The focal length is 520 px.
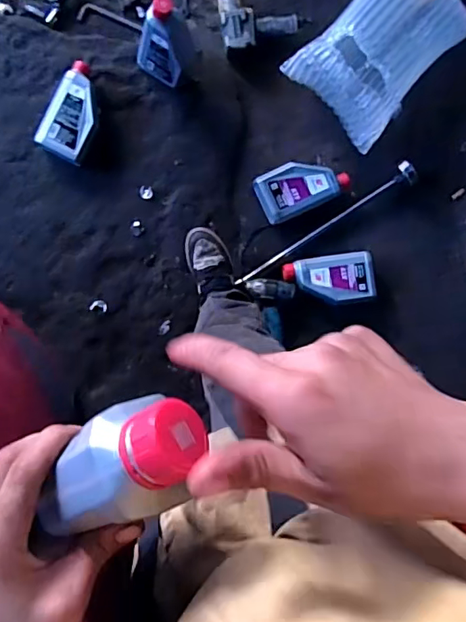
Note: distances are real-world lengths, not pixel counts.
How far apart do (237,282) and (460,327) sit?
73.9cm

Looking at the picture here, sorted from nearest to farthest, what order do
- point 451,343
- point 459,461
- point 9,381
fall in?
1. point 459,461
2. point 9,381
3. point 451,343

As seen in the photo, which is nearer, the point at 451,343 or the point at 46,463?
the point at 46,463

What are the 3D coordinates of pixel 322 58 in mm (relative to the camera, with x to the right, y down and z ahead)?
(214, -617, 1281)

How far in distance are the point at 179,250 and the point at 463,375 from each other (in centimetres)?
96.8

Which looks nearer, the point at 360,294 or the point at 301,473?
the point at 301,473

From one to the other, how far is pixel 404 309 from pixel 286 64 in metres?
0.840

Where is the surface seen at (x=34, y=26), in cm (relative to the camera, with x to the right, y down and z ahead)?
(-52.8, -75.6, 131.5)

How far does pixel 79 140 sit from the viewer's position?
1209 millimetres

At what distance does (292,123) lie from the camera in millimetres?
1435

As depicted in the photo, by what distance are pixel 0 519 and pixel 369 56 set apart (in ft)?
4.307

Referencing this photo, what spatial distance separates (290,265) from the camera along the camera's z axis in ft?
4.546

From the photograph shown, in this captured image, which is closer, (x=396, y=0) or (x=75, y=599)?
(x=75, y=599)

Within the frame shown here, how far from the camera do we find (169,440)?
10.02 inches

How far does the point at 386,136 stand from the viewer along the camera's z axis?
4.543ft

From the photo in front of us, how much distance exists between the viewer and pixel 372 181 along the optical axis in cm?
142.0

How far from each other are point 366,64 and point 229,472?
128.4 centimetres

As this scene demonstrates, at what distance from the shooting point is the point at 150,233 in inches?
54.89

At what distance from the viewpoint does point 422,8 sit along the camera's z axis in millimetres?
1240

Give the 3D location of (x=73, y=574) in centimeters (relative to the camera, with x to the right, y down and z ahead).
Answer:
(-8.7, 14.2, 27.5)

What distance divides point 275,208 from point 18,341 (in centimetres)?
81.8

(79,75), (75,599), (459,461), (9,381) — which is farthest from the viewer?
(79,75)

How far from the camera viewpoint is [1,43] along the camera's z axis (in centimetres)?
132.2
